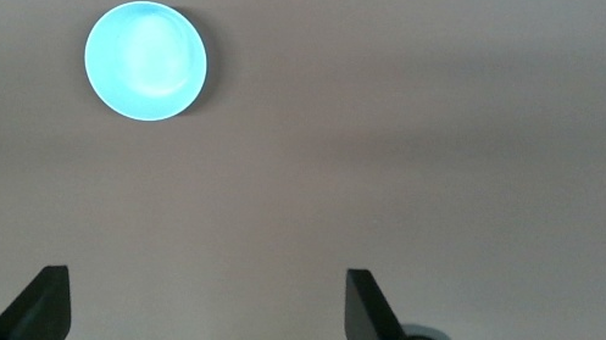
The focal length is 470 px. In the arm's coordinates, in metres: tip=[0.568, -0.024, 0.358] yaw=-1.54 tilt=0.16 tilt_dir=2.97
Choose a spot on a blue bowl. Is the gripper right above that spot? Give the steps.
Blue bowl: at (146, 61)
Spot straight below the gripper: (240, 74)
Offset right in the picture: about -0.101 m
Offset up in the picture: about 0.015 m
Picture right, in the arm's axes = (cos(yaw), sin(yaw)) = (cos(-1.54), sin(-1.54)) = (0.031, -1.000)
Picture up, in the arm's axes = (-sin(yaw), cos(yaw)) = (1.000, 0.031)
Move = offset right * picture right + offset up * picture up = -0.101 * (0.031, -1.000) + 0.015 * (1.000, 0.031) = (0.012, 0.101) m
New position = tip + move = (0.568, -0.024) + (0.012, 0.101) = (0.580, 0.077) m
Length of the move = sqrt(0.012^2 + 0.101^2) = 0.102 m
Lined up (within 0.02 m)? 0.102 >= 0.02, so no
